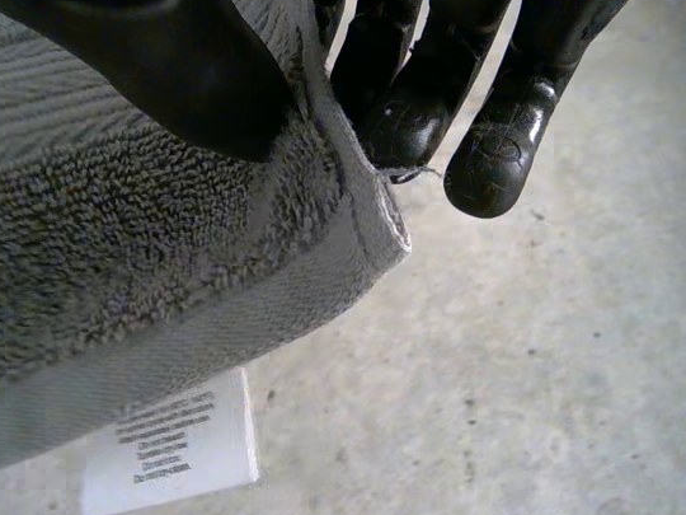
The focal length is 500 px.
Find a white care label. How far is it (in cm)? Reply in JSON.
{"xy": [172, 444], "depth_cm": 51.2}
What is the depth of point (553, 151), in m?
0.827
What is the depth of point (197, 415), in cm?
52.7
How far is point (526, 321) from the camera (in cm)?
70.8
